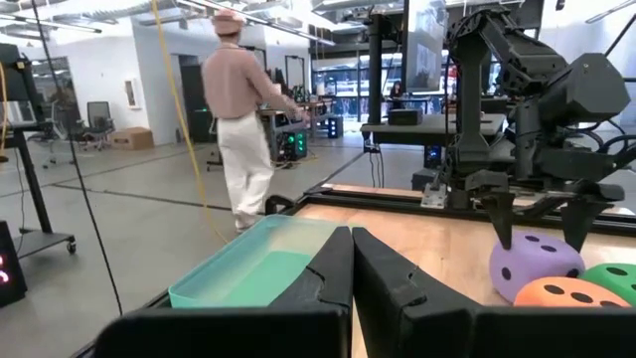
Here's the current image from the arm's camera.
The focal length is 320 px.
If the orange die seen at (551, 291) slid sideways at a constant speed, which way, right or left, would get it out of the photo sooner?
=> Right.
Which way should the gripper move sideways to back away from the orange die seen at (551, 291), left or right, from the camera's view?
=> Left.
